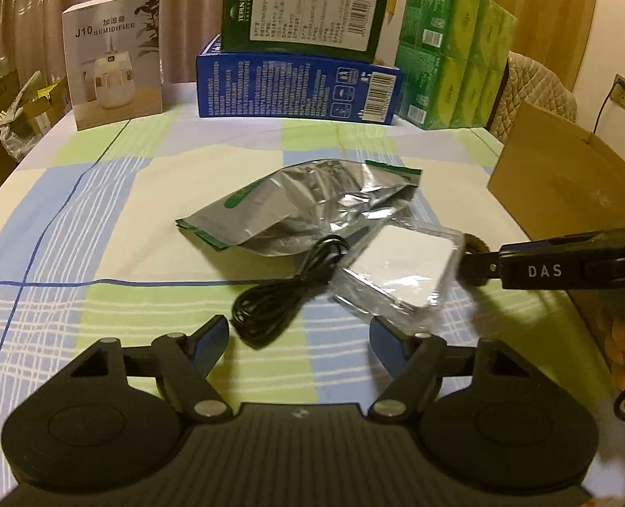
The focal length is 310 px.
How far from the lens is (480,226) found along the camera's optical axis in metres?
0.283

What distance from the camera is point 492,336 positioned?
192 mm

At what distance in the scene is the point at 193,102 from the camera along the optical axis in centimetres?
39.8

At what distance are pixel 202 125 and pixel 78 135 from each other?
0.600 feet

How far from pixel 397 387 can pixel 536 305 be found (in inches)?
9.18

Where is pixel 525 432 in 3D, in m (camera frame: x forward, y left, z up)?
(0.044, -0.045, -0.038)

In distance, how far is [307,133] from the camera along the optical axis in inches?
13.85

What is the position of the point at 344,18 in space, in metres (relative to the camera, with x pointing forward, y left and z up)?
(0.295, -0.043, 0.289)

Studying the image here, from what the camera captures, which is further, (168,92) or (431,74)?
(168,92)

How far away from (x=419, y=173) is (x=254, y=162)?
0.160m

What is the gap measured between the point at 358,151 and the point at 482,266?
209 mm

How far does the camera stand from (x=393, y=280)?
0.179 meters

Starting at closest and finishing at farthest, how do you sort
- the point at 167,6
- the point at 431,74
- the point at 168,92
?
1. the point at 431,74
2. the point at 168,92
3. the point at 167,6

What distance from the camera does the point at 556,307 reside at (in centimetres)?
22.0

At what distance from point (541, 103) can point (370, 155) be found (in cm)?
63.5

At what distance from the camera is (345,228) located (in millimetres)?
227

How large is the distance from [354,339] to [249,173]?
0.611 feet

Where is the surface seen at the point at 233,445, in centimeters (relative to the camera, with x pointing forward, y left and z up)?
(4.8, 1.5, -3.7)

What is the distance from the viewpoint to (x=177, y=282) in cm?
18.8

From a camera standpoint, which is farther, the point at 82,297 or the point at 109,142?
the point at 109,142

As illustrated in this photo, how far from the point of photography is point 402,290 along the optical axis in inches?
6.84

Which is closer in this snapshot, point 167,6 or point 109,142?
point 109,142

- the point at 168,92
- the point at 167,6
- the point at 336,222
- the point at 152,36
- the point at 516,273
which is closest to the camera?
the point at 516,273
